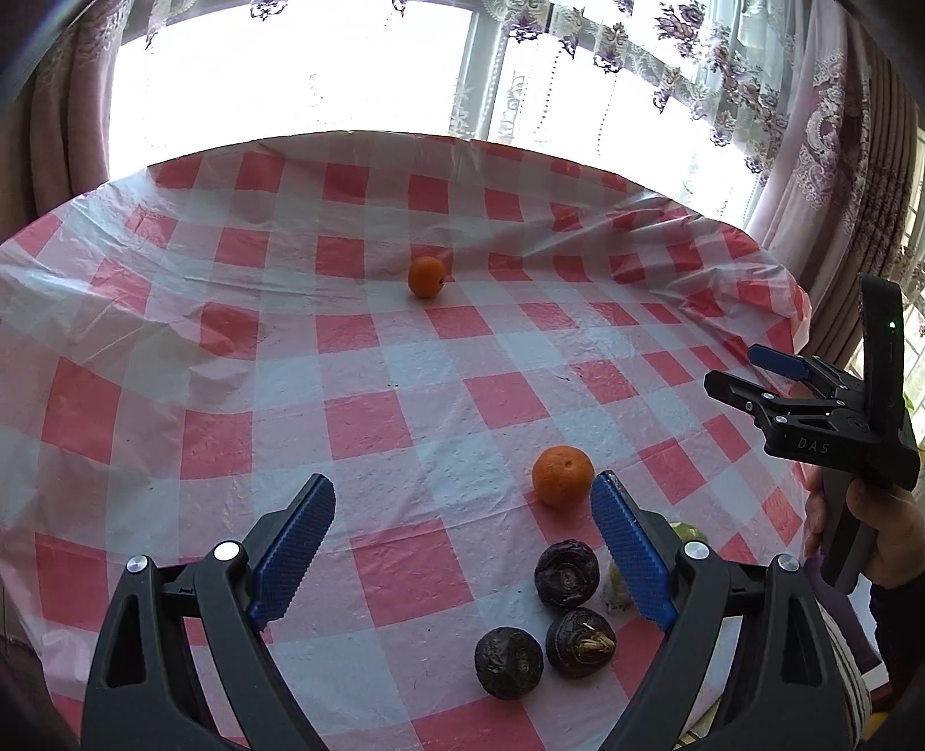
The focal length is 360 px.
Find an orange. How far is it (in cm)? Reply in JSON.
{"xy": [563, 470], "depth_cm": 20.7}
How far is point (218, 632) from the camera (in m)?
0.041
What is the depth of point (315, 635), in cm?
13.8
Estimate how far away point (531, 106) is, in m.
0.471
